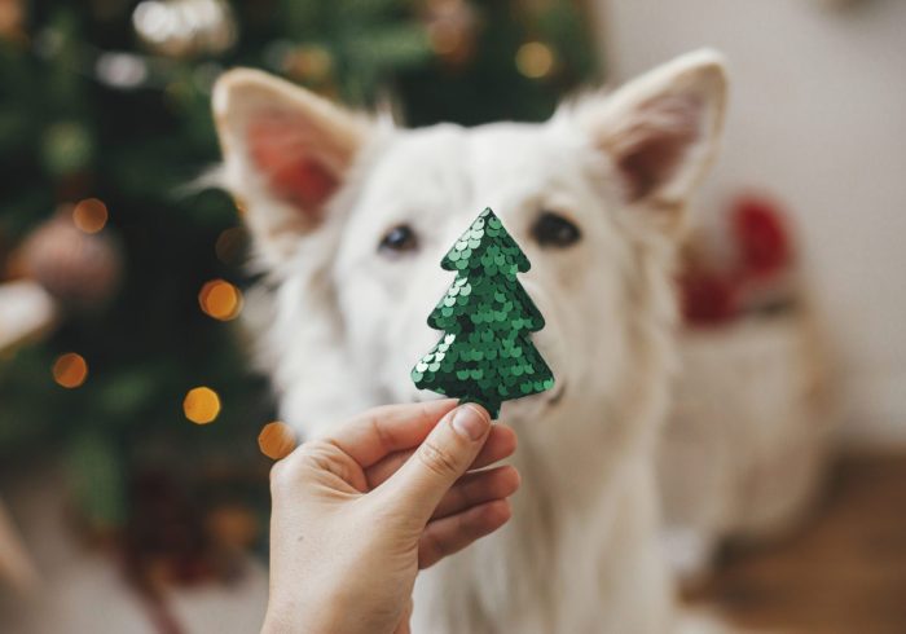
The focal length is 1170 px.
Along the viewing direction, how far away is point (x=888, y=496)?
118.2 centimeters.
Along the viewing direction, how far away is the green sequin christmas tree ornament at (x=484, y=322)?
51.4 centimeters.
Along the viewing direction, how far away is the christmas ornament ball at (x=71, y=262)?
86.4 centimeters.
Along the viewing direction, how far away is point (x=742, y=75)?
125.2 centimeters.
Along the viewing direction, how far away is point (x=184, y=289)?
101.8 centimeters.
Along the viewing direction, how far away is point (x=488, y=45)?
111.2 centimeters.
